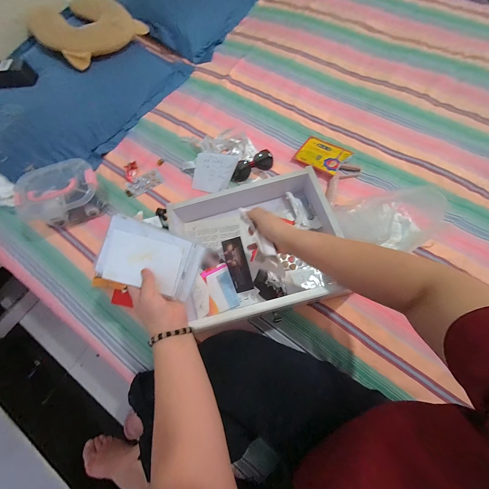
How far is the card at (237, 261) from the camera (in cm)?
54.7
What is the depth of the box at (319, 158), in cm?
63.8
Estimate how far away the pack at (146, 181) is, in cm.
67.8
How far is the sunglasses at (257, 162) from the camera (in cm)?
66.1
